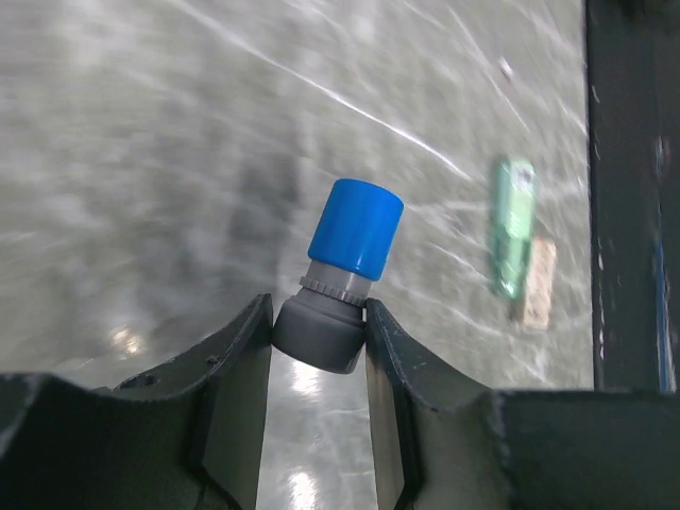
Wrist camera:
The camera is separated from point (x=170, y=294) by 189 mm.
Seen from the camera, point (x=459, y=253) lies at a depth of 249 mm.
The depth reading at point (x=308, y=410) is 211 mm.
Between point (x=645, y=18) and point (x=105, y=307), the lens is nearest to point (x=105, y=307).
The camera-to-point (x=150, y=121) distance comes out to 190 mm.
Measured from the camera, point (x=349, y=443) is 218 mm away.
